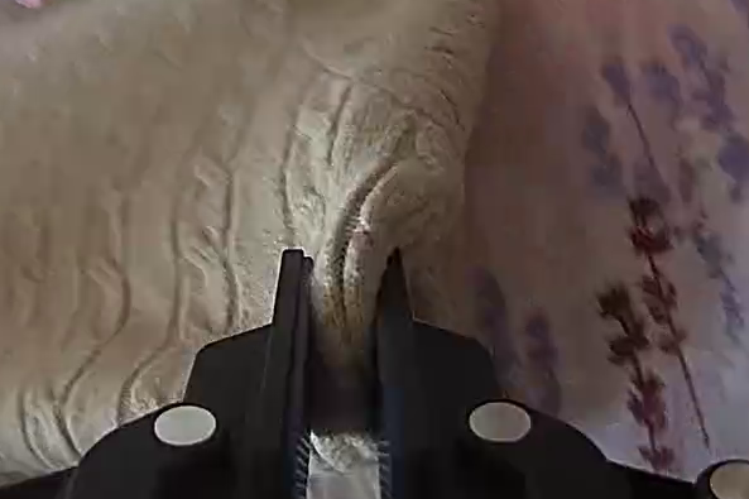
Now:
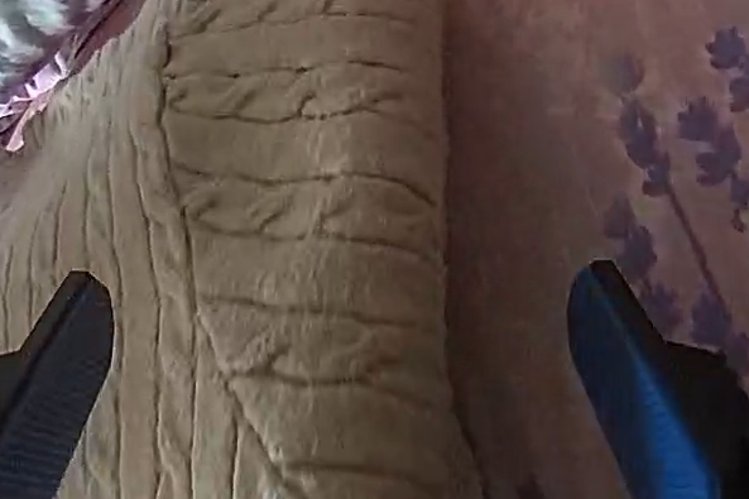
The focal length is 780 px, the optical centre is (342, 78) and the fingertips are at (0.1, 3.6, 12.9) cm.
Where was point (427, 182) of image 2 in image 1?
[477, 52]
